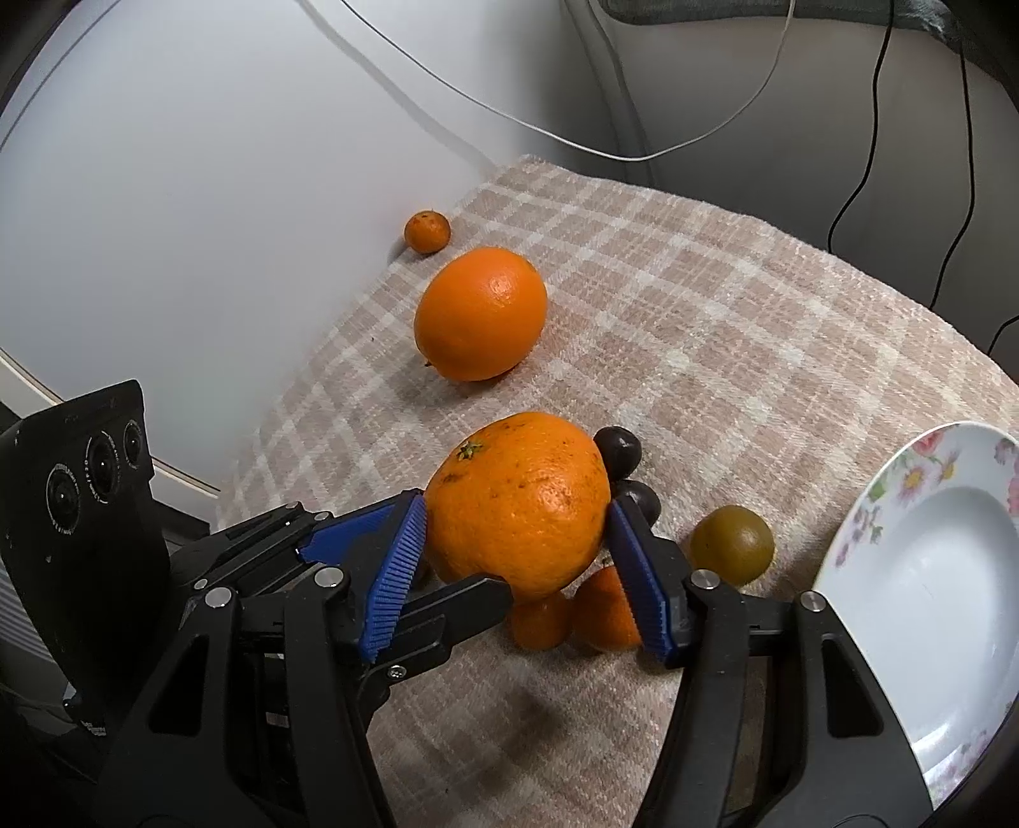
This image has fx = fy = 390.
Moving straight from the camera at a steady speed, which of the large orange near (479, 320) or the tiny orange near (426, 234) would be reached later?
the tiny orange
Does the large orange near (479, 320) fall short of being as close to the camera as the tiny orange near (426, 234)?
no
